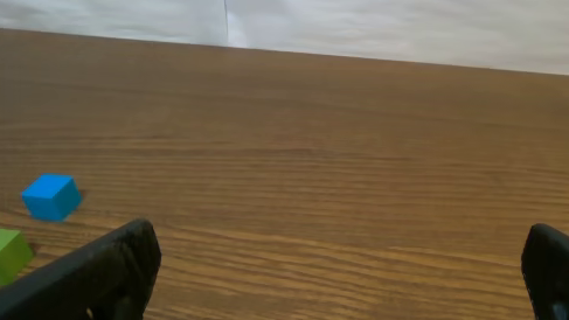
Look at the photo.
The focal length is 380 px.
### To fix the centring error on the small blue cube @ [50, 195], should the camera be rotated left or right?
Left

### If the picture stays fixed, which way must the frame move to put the small blue cube @ [50, 195] in the centre, left or right?
Left

